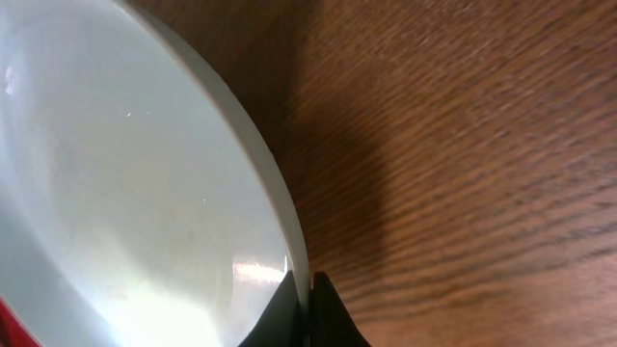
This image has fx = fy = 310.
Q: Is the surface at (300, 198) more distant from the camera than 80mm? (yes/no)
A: Yes
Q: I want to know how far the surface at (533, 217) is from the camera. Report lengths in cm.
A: 10.0cm
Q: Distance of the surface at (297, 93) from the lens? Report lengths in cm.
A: 13.1cm
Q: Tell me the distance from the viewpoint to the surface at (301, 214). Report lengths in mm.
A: 137mm
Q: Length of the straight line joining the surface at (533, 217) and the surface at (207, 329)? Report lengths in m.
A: 0.129m
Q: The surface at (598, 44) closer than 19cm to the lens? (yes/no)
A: Yes
